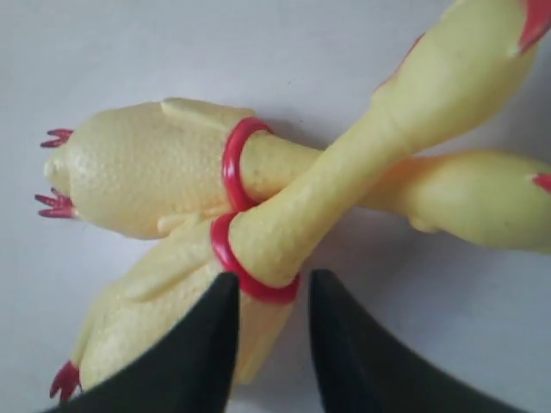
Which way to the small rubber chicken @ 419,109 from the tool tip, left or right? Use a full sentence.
Compared with the jaws, the small rubber chicken @ 419,109 is off to the right.
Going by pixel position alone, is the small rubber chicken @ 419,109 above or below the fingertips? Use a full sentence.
The small rubber chicken @ 419,109 appears above the fingertips in the frame.
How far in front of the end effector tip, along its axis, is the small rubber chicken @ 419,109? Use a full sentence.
The along-axis distance from the fingertips to the small rubber chicken @ 419,109 works out to 54mm.
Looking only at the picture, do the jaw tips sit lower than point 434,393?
No.
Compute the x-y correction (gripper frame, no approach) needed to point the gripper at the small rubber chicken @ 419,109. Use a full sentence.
The alignment correction needed for the small rubber chicken @ 419,109 in the tool frame is 54mm to the right and 44mm up.
